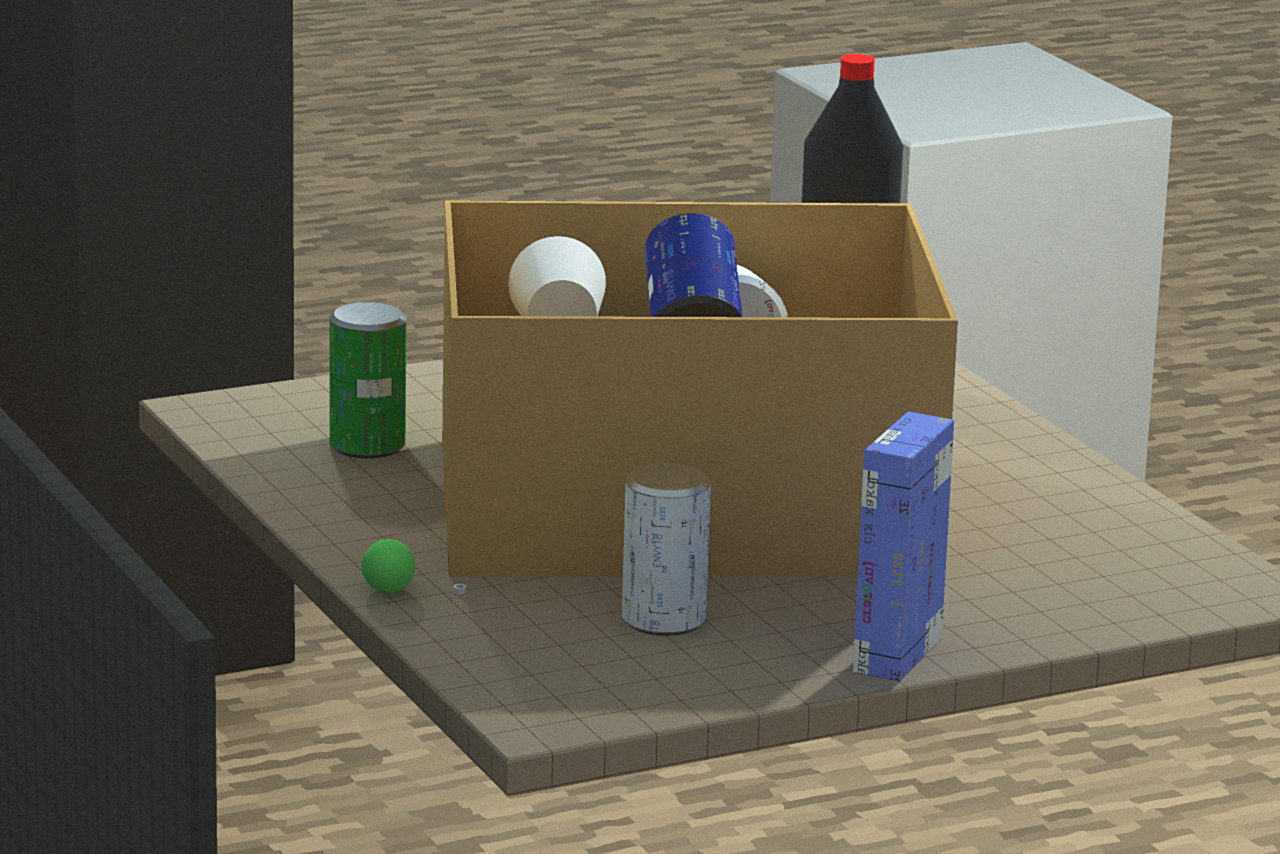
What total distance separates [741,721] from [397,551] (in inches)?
13.62

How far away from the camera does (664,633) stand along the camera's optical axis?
10.638ft

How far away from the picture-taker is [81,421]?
4.80 meters

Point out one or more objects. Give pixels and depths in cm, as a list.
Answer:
- cup [557, 279]: 341.9 cm

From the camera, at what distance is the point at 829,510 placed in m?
3.35

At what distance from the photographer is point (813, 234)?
3.57 meters

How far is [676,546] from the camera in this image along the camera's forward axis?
10.553 ft

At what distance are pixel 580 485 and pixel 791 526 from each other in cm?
17.4

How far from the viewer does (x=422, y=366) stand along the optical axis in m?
3.80

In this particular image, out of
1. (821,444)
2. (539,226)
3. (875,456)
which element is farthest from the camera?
(539,226)

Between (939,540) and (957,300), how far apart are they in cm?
211.4

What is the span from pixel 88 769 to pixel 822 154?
928 millimetres

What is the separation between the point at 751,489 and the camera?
333.5 cm

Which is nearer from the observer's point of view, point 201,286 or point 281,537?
point 281,537

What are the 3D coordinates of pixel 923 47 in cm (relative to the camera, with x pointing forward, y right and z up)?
(769.6, 52.4, 70.1)

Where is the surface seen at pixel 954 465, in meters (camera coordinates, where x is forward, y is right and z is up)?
(3.605, 0.272, -0.033)

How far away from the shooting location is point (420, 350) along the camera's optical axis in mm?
6088

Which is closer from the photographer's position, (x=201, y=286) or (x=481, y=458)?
(x=481, y=458)
